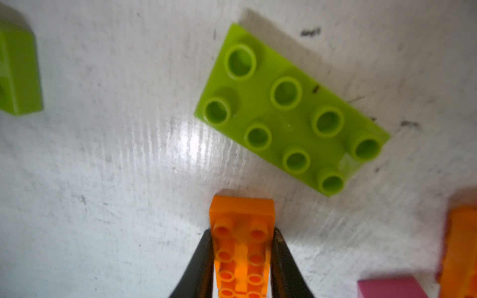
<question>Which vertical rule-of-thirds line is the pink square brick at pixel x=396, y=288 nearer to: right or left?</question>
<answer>right</answer>
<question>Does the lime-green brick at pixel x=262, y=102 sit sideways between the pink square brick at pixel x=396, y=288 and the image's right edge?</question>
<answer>no</answer>
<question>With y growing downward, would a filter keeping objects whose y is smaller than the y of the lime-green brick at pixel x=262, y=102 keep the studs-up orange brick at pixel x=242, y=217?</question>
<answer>no</answer>
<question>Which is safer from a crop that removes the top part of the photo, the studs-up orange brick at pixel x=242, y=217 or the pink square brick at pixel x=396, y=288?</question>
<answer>the pink square brick</answer>
